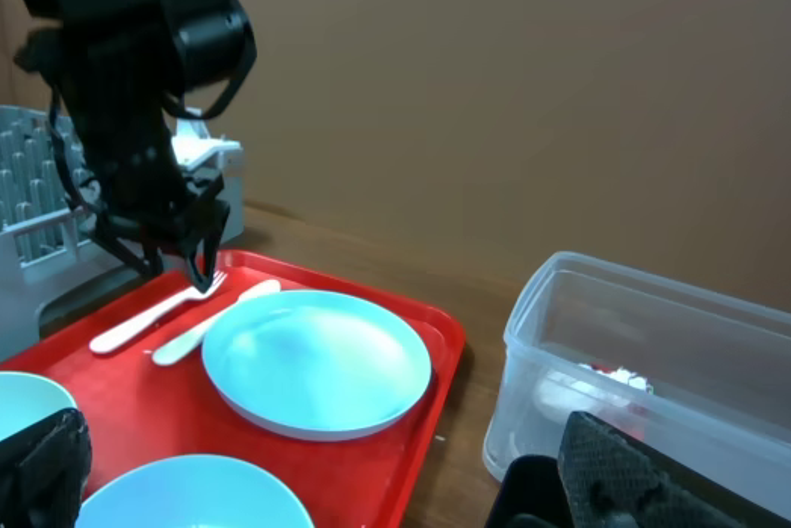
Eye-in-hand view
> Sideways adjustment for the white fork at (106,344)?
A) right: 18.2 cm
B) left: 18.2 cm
B
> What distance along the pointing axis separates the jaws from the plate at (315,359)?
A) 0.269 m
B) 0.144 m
A
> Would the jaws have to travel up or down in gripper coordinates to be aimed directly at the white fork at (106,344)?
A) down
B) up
A
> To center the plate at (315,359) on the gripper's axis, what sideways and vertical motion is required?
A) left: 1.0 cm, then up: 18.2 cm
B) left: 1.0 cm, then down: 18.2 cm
B
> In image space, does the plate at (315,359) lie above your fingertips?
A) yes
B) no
A
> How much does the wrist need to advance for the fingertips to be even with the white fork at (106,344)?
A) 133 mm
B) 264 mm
B
